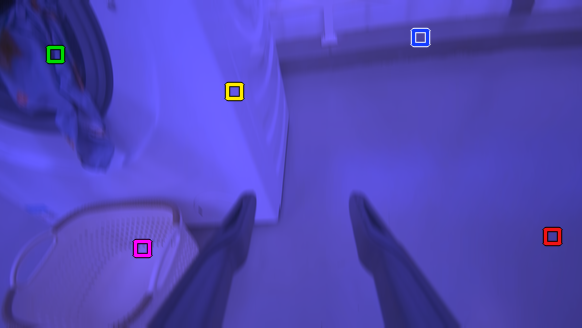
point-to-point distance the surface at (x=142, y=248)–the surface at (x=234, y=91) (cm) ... 43.9
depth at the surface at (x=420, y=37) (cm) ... 85.4
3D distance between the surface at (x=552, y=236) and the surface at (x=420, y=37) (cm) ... 77.6
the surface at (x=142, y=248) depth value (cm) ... 51.5
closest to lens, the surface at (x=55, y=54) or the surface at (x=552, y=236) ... surface at (x=55, y=54)
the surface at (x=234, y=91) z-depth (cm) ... 29.4
